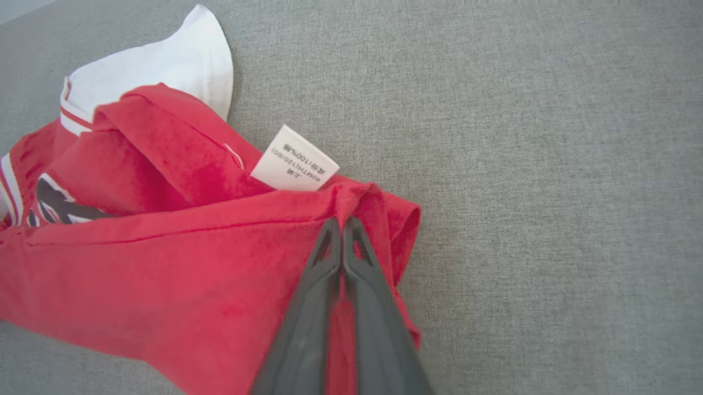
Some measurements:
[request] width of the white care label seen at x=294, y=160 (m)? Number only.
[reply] 0.026
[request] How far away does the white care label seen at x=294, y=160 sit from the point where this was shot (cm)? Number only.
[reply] 10.5
